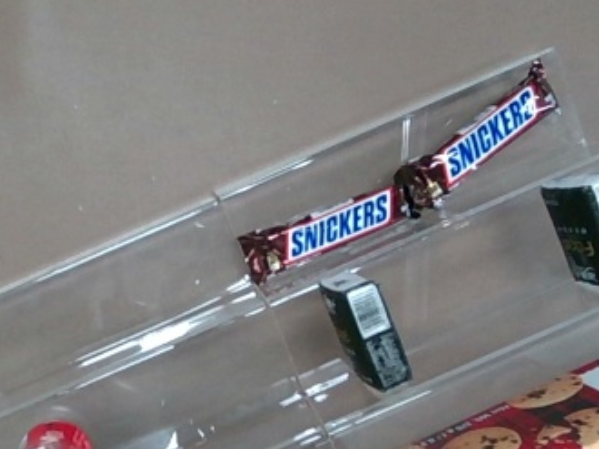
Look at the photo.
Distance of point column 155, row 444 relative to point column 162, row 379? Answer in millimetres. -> 57 mm
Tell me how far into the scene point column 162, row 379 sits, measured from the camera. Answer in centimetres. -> 57.6 cm
